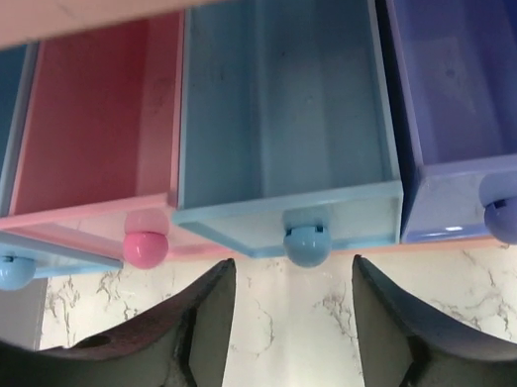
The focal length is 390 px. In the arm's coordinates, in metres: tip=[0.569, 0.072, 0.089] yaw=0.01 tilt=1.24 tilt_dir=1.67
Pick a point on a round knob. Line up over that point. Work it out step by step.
Round knob: at (307, 243)
Going straight down, the gripper lands at: (326, 295)
Error right in the image ≈ 0.008 m, after correcting for the viewing angle (in raw pixels, the point is left of the landing spot)
Error up in the image ≈ 0.007 m
Image right, in the arm's axes = (cos(yaw), sin(yaw)) = (cos(0.01), sin(0.01)) = (1.000, 0.010)
Image up, in the arm's axes = (-sin(yaw), cos(yaw)) = (-0.010, 1.000)
Move = error right × image right + error up × image up = 0.008 × (1.000, 0.010) + 0.007 × (-0.010, 1.000) = (0.008, 0.007) m
New position = tip + move = (0.569, 0.072) + (0.008, 0.007) = (0.577, 0.079) m
Length of the move = √(0.008² + 0.007²) = 0.011 m
Lined up already (within 0.02 m)? 0.011 < 0.02, so yes
